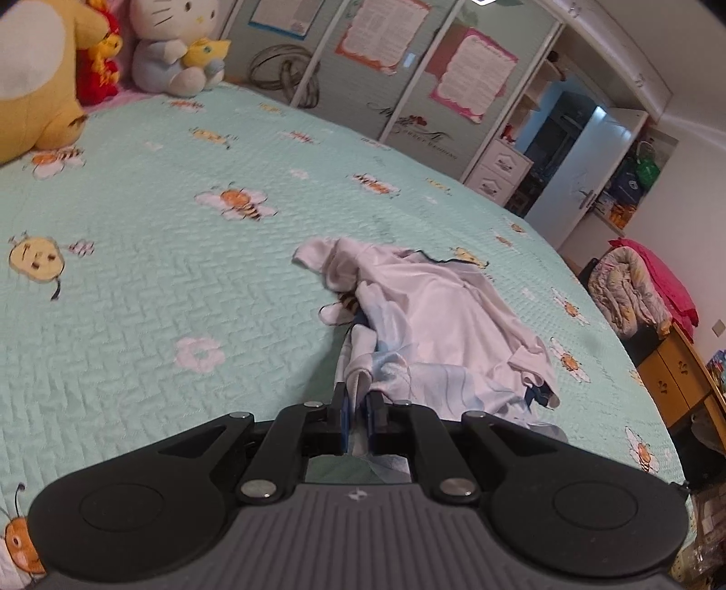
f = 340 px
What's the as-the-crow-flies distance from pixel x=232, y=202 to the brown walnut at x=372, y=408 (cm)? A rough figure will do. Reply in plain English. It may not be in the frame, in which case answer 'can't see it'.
can't see it
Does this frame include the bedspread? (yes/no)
Yes
